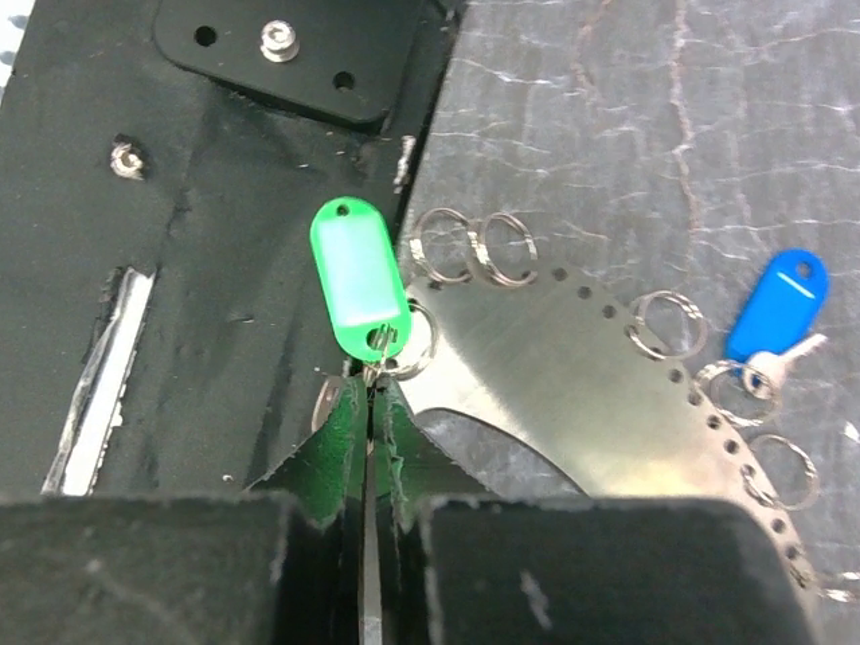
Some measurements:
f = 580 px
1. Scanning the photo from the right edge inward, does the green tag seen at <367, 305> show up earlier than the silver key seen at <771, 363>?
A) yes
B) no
B)
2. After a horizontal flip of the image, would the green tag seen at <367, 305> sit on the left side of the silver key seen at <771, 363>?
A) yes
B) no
B)
